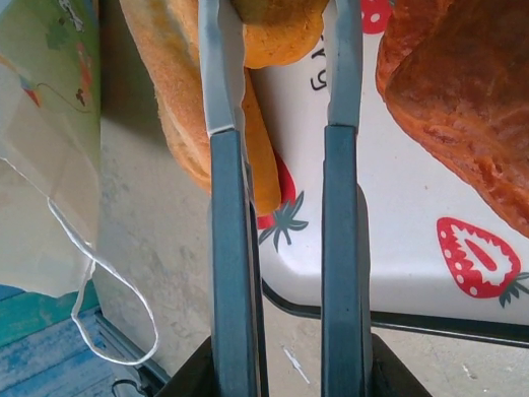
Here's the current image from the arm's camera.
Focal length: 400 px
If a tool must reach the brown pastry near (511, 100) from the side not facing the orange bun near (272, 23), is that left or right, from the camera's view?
Right
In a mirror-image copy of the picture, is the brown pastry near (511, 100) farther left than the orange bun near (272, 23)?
Yes
